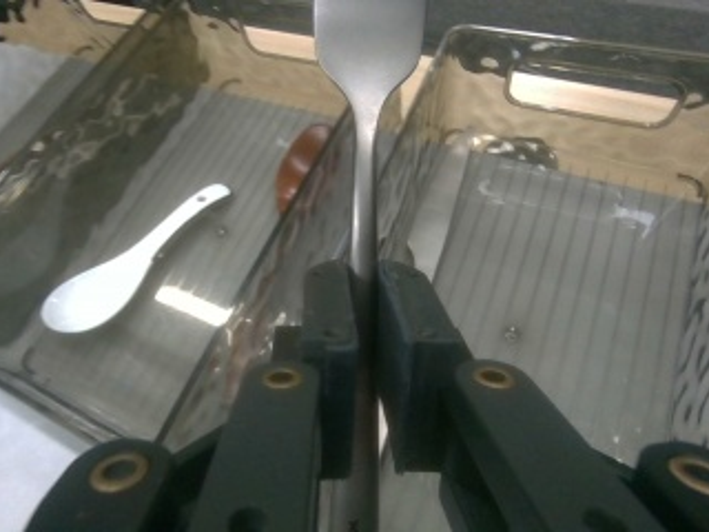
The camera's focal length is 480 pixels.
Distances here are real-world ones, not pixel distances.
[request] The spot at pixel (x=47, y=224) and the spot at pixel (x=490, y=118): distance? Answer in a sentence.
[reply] The distance is about 27.7 centimeters.
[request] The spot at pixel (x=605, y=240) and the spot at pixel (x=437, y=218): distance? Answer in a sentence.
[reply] The distance is about 9.1 centimeters.
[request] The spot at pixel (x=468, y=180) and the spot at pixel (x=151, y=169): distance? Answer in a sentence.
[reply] The distance is about 21.7 centimeters.
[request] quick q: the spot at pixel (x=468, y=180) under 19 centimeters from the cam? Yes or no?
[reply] no
